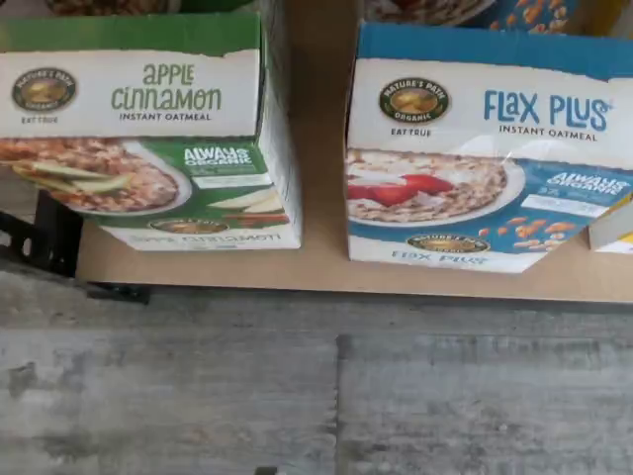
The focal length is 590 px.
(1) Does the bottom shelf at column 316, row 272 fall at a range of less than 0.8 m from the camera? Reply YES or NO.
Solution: YES.
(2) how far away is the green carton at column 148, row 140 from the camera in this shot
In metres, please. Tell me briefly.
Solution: 0.257 m.
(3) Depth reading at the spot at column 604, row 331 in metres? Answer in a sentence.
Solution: I'd estimate 0.500 m.
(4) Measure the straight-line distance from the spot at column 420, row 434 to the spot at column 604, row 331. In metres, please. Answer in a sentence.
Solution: It's about 0.176 m.
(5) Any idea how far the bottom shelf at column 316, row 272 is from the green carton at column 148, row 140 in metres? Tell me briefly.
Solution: Approximately 0.212 m.
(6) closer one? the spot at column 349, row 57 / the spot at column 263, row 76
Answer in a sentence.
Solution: The nearer one is the spot at column 263, row 76.
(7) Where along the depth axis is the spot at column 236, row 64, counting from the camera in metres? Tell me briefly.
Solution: Maybe 0.264 m.
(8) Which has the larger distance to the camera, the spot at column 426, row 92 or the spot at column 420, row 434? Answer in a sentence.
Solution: I'd go with the spot at column 420, row 434.
